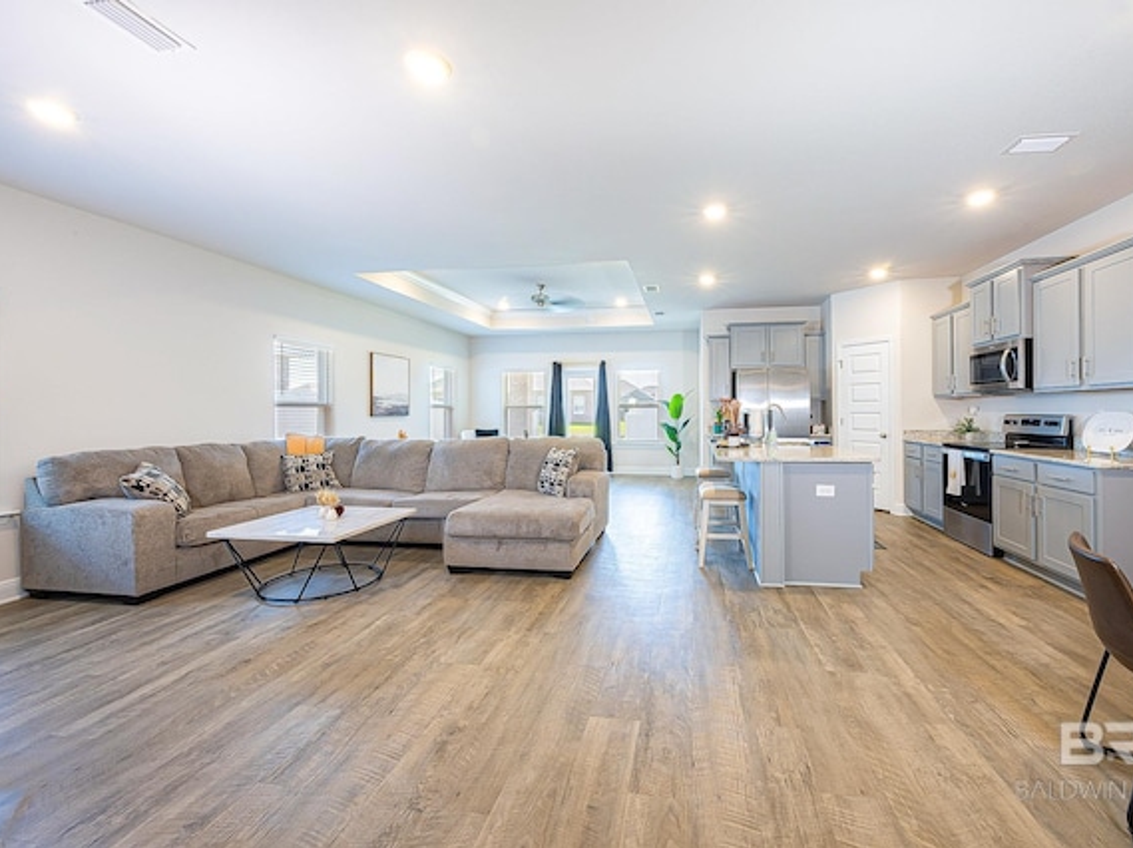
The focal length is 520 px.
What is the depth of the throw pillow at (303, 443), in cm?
472.7
